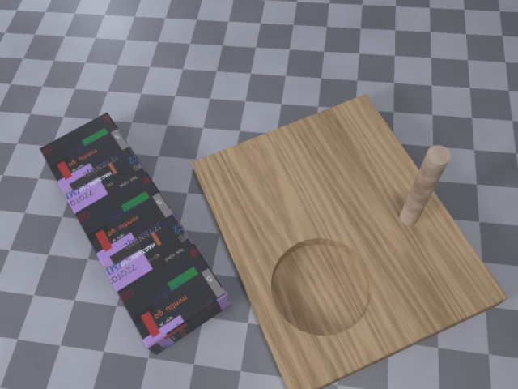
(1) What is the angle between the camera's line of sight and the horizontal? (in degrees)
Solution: 62
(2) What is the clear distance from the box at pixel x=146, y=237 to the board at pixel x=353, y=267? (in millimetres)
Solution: 10
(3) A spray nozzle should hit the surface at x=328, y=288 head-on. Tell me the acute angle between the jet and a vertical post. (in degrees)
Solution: 0
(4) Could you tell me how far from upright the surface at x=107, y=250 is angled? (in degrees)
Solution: 90
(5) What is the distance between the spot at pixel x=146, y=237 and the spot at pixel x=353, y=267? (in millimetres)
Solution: 118
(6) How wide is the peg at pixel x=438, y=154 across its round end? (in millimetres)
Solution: 10
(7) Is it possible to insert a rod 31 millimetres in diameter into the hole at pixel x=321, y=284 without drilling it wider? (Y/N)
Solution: Y.
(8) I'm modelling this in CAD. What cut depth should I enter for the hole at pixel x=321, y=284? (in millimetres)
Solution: 9
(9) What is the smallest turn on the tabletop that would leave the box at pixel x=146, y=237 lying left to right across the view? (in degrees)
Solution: 56
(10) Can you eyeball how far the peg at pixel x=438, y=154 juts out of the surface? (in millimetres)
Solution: 66
